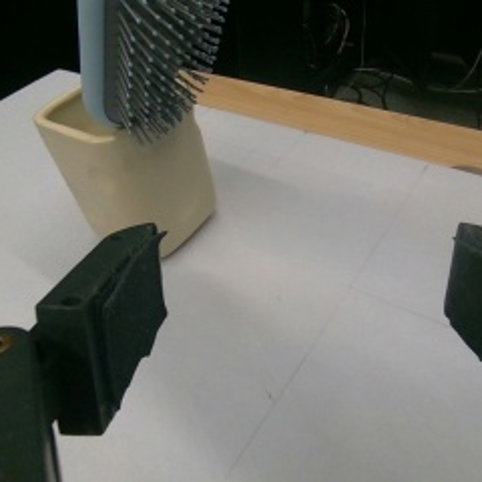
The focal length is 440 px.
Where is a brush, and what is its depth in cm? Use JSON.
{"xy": [147, 39], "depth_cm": 19.1}
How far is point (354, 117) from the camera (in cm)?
47.0
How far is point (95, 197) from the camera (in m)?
0.281
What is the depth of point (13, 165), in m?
0.438
